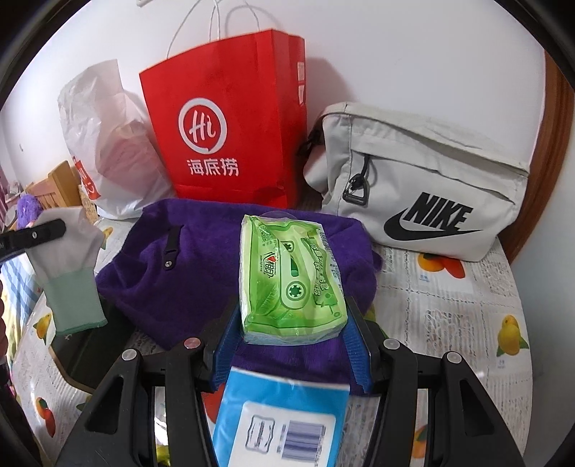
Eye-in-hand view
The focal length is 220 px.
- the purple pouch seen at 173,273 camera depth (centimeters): 27.1
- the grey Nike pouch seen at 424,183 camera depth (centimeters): 21.9
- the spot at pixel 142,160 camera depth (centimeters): 31.4
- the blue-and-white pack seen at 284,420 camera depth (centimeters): 11.2
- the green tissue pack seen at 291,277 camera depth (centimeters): 10.8
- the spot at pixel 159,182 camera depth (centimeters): 35.4
